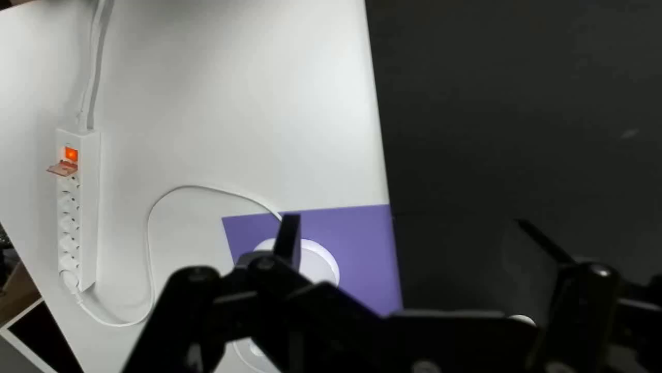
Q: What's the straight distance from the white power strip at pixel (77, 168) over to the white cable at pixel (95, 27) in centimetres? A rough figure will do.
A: roughly 23 centimeters
